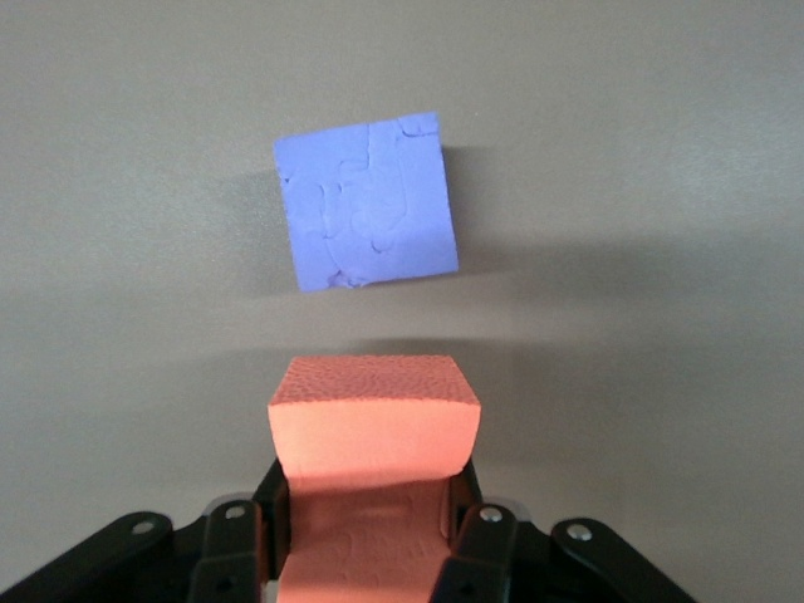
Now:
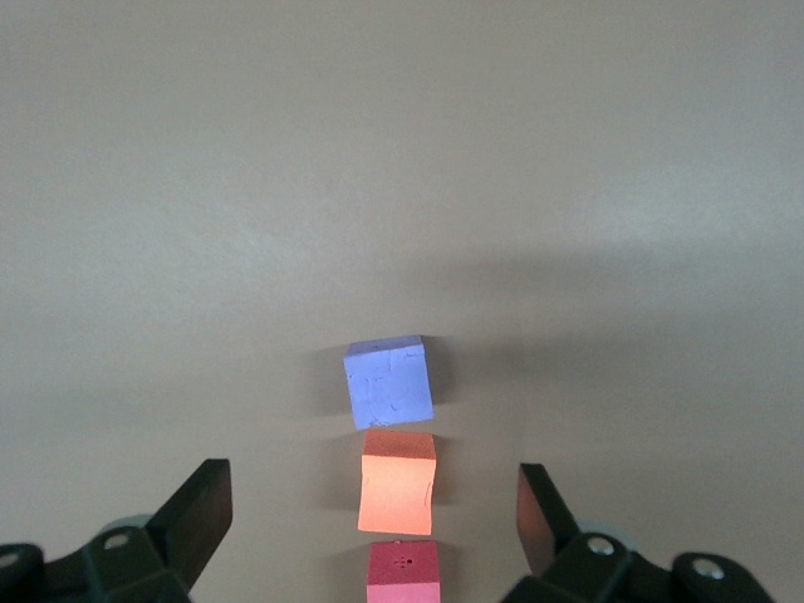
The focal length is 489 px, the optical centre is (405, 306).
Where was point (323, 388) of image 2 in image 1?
[260, 245]
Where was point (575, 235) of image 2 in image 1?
out of view
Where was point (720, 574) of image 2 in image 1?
on the gripper
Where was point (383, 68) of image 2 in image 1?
out of view
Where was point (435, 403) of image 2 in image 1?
[461, 274]
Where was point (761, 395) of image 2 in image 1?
out of view
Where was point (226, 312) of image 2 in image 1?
[84, 103]
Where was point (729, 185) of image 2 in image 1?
out of view
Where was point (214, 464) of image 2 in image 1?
on the gripper
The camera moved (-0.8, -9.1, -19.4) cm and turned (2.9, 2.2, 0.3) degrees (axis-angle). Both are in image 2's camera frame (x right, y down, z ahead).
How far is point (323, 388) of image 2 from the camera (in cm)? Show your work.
In image 1: (260, 245)
Lens distortion: small
Corrected for the turn = (260, 245) rotated by (-2.9, -2.2, -0.3) degrees = (240, 270)
Parallax in y = 270 - 388 = -118 px
Pixels from centre = 270 - 306 = -36 px
Depth = (focal length * move down - pixels from centre * move ahead) / parallax = (489 * (-9.1) - (-36) * (-19.4)) / (-118) = (-4449.9 - 698.4) / (-118) = -5148.3 / (-118) = 43.6 cm
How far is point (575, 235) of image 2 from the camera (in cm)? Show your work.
In image 1: out of view, so can't triangulate
Estimated depth ~ 42.4 cm
